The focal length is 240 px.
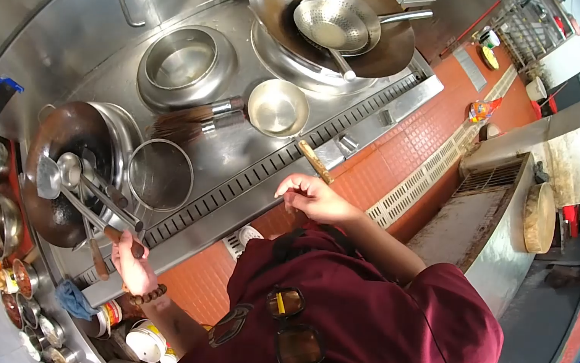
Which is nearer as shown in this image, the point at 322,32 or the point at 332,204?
the point at 332,204

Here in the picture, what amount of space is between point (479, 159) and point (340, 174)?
51.71 inches

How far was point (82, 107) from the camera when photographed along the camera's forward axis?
0.523 meters

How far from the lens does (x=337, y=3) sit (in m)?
0.722

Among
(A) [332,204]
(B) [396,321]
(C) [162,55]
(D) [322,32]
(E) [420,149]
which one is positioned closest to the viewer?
(B) [396,321]

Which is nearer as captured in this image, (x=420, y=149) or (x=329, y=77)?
(x=329, y=77)

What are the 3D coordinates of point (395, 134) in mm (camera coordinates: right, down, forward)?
(803, -348, 1630)

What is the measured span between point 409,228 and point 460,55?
2.330m

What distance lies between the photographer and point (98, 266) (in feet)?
1.249

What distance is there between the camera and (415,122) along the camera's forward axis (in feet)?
5.585

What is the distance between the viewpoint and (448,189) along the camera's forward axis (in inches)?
62.88

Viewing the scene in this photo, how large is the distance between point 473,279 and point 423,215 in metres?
0.933

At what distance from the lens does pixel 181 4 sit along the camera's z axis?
2.420 ft

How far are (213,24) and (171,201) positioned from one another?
691 mm

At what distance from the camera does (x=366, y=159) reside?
1.555m

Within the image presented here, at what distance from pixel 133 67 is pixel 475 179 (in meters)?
2.234

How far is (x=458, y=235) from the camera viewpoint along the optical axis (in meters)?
0.972

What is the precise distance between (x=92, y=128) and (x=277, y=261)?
0.754 metres

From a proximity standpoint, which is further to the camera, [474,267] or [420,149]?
[420,149]

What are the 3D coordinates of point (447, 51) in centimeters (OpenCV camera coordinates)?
(142.6, -111.3, 149.3)

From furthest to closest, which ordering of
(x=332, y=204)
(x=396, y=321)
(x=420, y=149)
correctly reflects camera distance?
(x=420, y=149), (x=332, y=204), (x=396, y=321)

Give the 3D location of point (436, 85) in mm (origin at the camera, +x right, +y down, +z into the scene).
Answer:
(644, -400, 812)

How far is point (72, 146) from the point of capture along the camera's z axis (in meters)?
0.562
